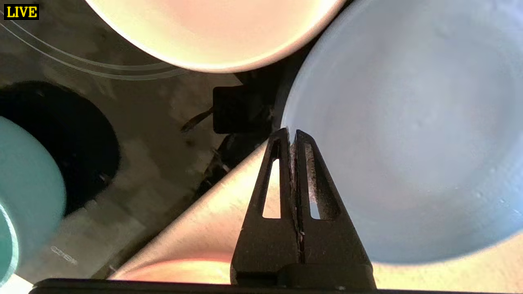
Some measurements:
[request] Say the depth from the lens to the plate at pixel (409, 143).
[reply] Seen from the camera, the plate at pixel (409, 143) lies at a depth of 7.5 inches.
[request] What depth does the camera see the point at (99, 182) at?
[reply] The camera's distance to the point at (99, 182) comes out to 7.7 inches.
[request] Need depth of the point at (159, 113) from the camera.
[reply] Along the camera's viewing axis, the point at (159, 113) is 7.1 inches out.
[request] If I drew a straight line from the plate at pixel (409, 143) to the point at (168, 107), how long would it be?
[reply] The 3D distance between the plate at pixel (409, 143) and the point at (168, 107) comes to 6.7 inches.
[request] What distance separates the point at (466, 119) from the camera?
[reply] Looking through the camera, the point at (466, 119) is about 7.2 inches away.
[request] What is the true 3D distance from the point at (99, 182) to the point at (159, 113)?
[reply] Measured in 3D, the distance from the point at (99, 182) to the point at (159, 113) is 2.8 inches.
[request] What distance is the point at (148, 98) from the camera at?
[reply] The range from the camera to the point at (148, 98) is 7.0 inches.
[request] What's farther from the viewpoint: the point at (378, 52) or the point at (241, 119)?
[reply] When the point at (378, 52) and the point at (241, 119) are compared by camera distance, the farther is the point at (241, 119).
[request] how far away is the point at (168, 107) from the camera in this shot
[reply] In camera coordinates, the point at (168, 107) has a depth of 7.1 inches.
